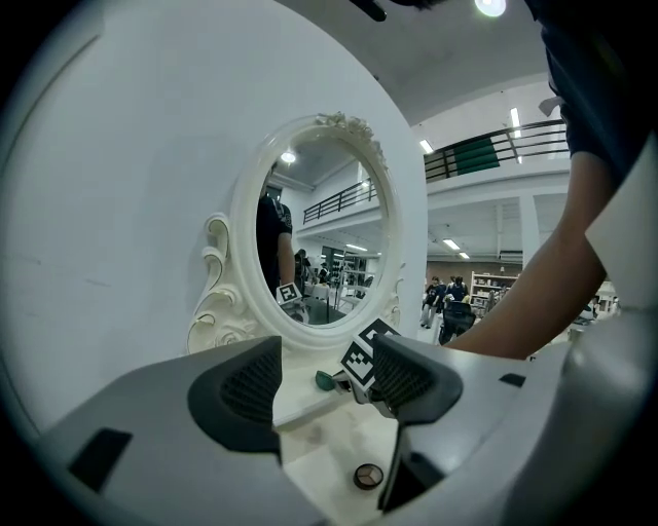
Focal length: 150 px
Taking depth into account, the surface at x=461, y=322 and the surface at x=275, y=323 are 2.962 m apart.
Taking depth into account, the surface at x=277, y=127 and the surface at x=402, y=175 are 0.578 m apart.
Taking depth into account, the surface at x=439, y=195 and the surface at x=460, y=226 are 1.395 m apart.
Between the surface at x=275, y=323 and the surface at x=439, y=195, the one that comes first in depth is the surface at x=275, y=323.
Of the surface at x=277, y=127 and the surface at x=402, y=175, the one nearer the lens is the surface at x=277, y=127.
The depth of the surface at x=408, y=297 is 0.663 m.
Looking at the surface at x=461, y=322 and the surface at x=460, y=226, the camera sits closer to the surface at x=461, y=322.
